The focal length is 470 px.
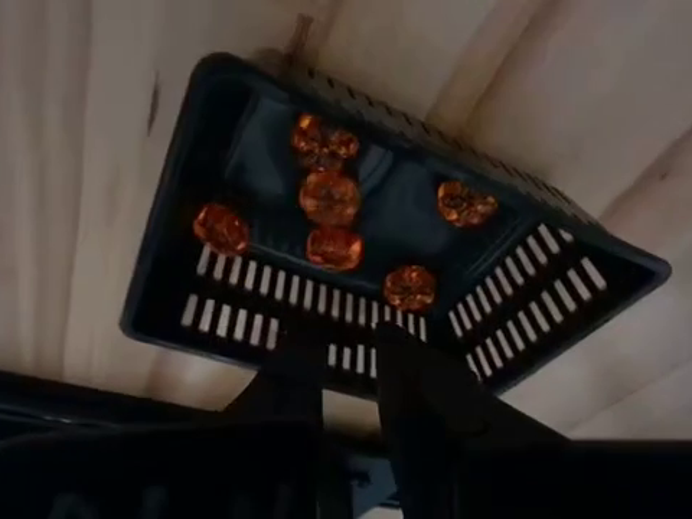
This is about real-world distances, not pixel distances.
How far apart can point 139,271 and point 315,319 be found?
0.278 feet

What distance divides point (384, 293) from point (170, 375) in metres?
0.15

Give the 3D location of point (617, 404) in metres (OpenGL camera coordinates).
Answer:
(0.186, -0.099, -0.321)

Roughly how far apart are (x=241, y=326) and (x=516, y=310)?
11.4cm

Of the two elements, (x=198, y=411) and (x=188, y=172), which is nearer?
(x=188, y=172)

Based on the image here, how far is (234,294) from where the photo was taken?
0.630ft

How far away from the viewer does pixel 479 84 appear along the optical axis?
0.531ft

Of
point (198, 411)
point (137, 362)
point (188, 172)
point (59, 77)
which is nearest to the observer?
point (188, 172)

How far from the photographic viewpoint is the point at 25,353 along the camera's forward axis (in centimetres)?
26.1

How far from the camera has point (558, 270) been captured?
182mm

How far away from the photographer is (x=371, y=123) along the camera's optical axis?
0.12 m

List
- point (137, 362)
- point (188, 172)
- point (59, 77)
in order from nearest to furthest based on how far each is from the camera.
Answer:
point (188, 172) → point (59, 77) → point (137, 362)

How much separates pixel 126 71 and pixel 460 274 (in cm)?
16.0

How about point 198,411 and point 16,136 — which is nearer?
point 16,136

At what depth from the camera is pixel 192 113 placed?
0.11 m

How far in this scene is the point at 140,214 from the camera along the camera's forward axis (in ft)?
0.64

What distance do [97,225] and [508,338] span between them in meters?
0.18

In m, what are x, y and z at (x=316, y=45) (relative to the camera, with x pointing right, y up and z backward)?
(-0.010, 0.069, -0.150)

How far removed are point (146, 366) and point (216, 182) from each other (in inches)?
5.81

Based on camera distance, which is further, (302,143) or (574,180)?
(574,180)

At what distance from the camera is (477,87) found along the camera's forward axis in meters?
0.16

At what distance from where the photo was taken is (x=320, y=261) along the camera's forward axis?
20.3 centimetres

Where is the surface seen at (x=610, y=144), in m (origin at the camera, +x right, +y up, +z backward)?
(0.101, 0.044, -0.180)
